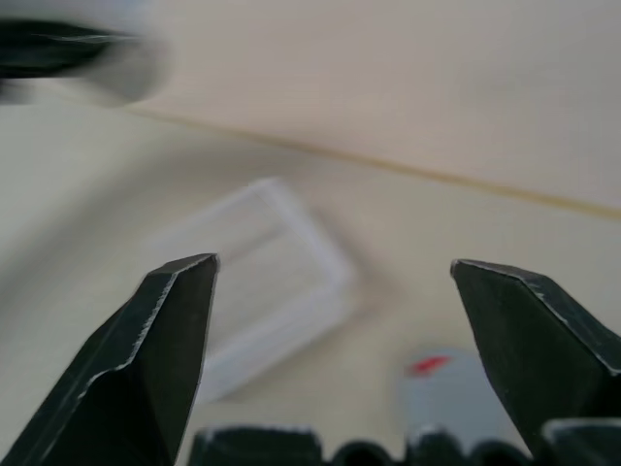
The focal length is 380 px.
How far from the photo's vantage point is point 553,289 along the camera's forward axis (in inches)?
2.81

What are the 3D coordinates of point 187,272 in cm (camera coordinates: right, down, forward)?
(-2.5, 0.8, 8.0)

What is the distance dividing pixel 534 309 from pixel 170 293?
0.221 feet

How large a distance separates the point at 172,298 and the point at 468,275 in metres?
0.069

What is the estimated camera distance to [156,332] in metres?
0.064

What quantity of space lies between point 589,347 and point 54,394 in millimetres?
83

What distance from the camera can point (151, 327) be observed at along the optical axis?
6.3cm

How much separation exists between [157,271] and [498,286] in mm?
71

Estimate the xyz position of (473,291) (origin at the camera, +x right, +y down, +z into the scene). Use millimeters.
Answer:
(40, 14, 92)

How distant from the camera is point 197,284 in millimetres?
85

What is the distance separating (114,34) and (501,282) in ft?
0.633

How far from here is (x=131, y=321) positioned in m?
0.064

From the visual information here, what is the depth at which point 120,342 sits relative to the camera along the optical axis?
0.061 metres

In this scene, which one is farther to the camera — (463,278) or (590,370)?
(463,278)

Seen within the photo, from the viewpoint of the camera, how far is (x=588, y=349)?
2.34 inches

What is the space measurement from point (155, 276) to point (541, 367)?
0.075 metres

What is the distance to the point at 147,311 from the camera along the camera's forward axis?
66 mm

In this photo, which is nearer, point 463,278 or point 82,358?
point 82,358

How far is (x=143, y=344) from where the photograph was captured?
0.198 feet

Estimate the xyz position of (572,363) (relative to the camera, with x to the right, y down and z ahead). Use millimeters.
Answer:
(44, 21, 62)
